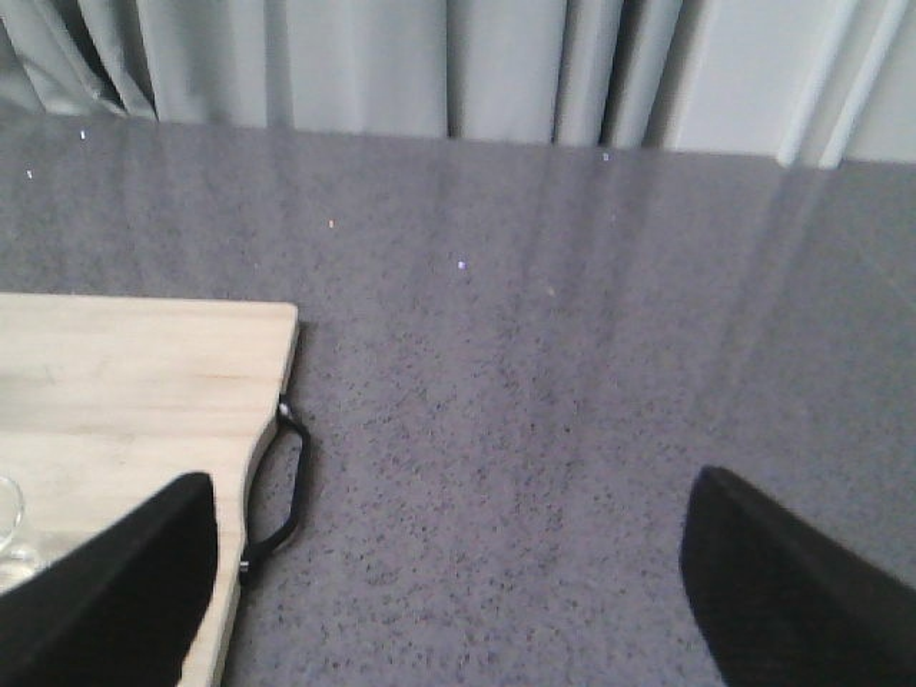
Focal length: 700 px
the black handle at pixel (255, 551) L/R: left
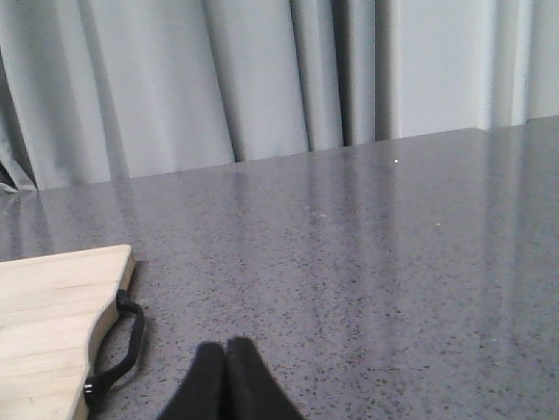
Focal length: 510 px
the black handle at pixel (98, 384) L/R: left
